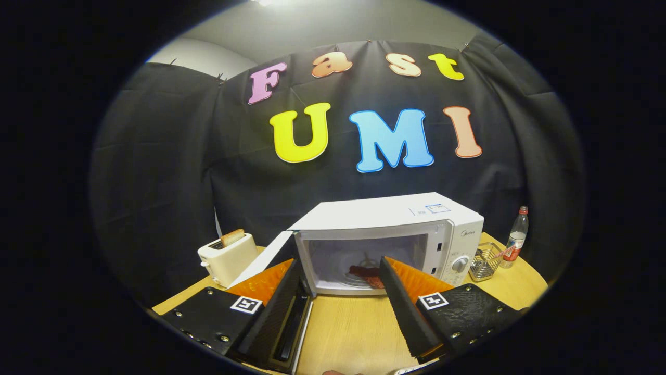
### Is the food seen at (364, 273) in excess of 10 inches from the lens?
yes

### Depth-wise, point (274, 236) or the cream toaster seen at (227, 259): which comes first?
cream toaster seen at (227, 259)

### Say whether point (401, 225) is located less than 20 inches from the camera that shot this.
yes

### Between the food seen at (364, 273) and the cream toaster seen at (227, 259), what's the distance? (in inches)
15.4

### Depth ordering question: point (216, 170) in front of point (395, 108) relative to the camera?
no

